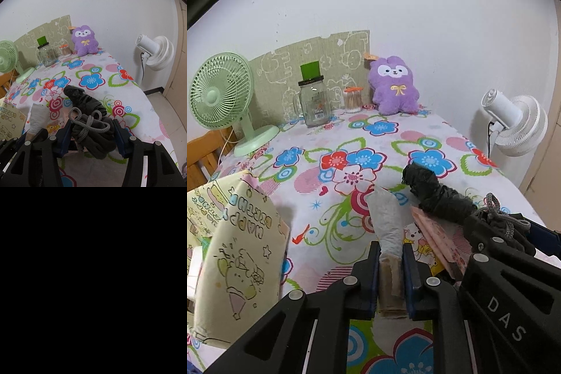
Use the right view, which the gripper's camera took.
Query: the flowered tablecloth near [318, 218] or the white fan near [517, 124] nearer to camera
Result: Of the flowered tablecloth near [318, 218] and the white fan near [517, 124], the one in front from the camera's view is the flowered tablecloth.
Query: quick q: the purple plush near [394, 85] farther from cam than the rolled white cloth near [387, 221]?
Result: Yes.
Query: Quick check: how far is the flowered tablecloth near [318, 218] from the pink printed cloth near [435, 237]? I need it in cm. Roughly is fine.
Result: The pink printed cloth near [435, 237] lies at a distance from the flowered tablecloth near [318, 218] of about 14 centimetres.
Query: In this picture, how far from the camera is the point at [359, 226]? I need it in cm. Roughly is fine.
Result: From the lens, the point at [359, 226] is about 20 centimetres away.
